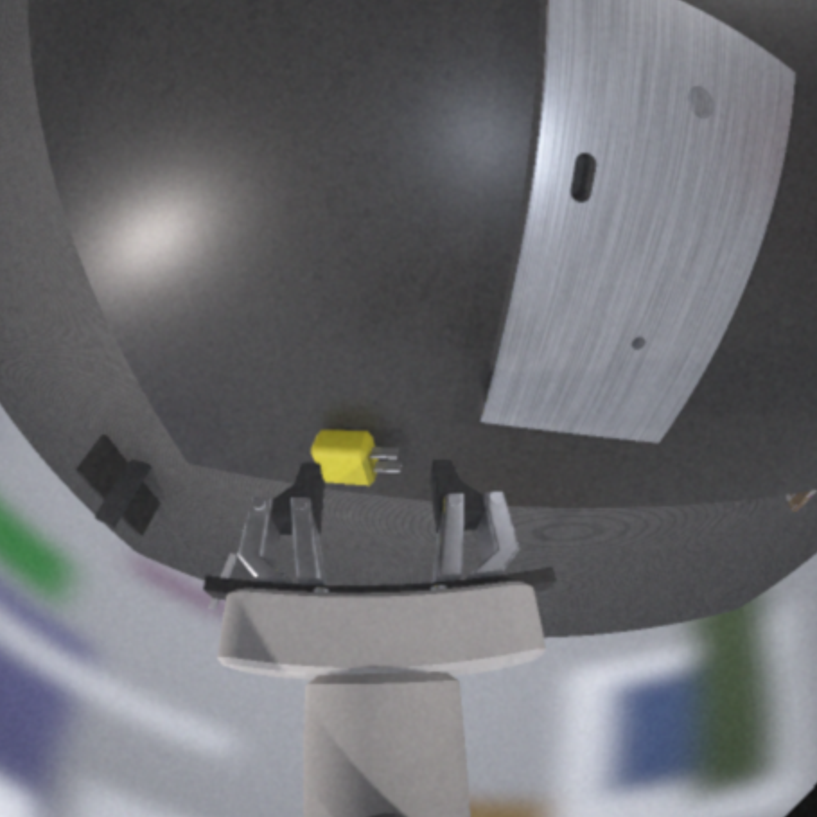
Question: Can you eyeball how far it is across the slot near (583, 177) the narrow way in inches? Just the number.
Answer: 0.3

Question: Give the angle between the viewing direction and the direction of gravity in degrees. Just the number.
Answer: 45

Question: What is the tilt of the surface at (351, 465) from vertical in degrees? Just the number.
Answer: 89

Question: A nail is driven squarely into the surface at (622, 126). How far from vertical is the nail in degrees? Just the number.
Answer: 0

